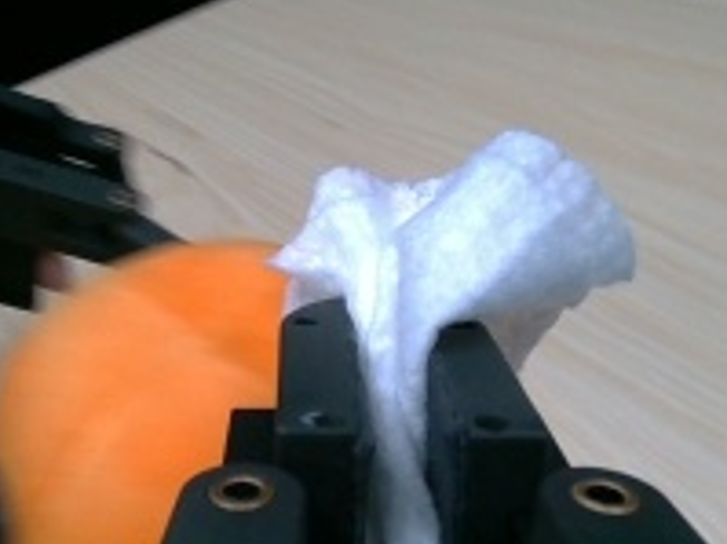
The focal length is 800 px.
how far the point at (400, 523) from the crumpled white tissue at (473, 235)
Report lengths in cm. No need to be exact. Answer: 4 centimetres
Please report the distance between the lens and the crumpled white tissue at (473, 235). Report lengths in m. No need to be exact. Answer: 0.10 metres
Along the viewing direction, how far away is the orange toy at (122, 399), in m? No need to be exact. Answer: 0.11 metres
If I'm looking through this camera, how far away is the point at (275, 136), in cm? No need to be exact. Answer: 44 centimetres
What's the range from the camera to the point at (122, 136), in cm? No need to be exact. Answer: 20 centimetres
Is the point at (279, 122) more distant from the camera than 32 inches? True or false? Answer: False
